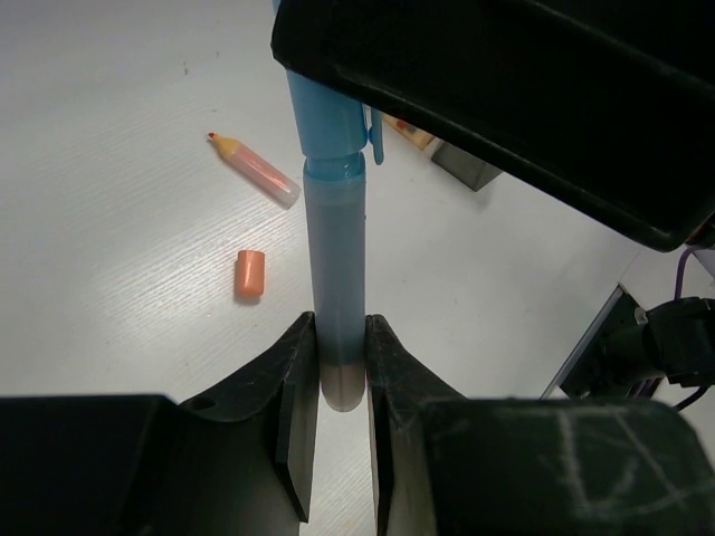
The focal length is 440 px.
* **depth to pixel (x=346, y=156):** 9.0 cm
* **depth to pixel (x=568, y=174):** 7.6 cm
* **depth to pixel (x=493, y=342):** 47.6 cm
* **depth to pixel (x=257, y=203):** 42.0 cm
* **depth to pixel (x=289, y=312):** 39.6 cm
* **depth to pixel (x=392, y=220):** 47.9 cm
